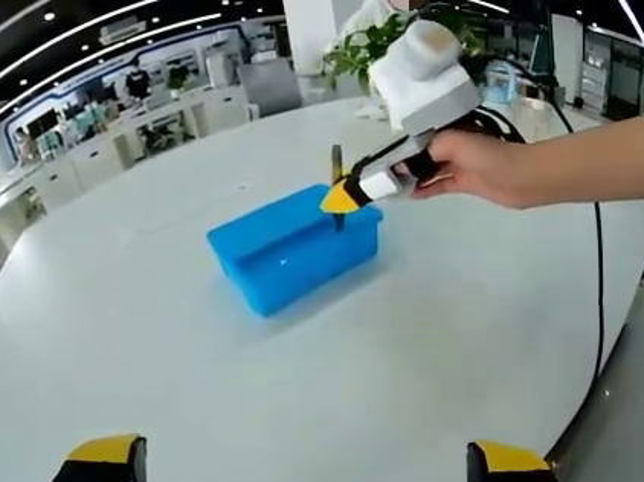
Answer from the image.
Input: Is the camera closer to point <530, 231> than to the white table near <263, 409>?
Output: No.
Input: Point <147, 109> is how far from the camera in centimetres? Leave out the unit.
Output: 323.1
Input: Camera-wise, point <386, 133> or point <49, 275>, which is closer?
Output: point <49, 275>
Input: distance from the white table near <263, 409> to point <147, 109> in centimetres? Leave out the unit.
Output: 402.7
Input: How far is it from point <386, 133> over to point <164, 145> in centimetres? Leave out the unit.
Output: 412.7
